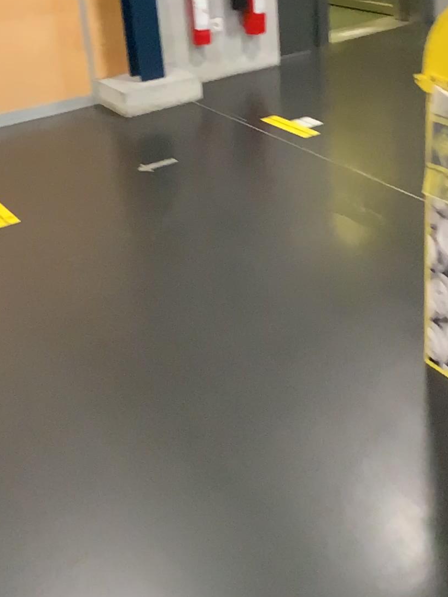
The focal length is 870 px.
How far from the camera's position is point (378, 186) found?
3.67 meters

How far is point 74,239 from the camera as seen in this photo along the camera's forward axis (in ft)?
11.4

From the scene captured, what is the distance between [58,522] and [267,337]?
90cm

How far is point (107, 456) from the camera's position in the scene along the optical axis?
2.30 metres

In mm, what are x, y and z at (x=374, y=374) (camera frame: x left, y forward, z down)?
(-431, 2518, 217)

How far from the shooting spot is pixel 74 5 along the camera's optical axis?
486 centimetres

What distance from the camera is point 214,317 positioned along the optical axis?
2867mm

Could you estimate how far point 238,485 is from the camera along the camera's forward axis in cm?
216

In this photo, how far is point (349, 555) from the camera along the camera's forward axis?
6.36ft

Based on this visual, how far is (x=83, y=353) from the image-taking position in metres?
2.74

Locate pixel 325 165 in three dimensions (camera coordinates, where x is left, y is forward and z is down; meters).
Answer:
(-0.46, 3.92, -0.60)

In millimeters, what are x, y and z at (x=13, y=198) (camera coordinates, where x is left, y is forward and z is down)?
(937, 3885, -446)

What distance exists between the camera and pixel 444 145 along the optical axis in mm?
2143

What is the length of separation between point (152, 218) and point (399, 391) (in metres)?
1.49

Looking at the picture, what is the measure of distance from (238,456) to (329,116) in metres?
2.68
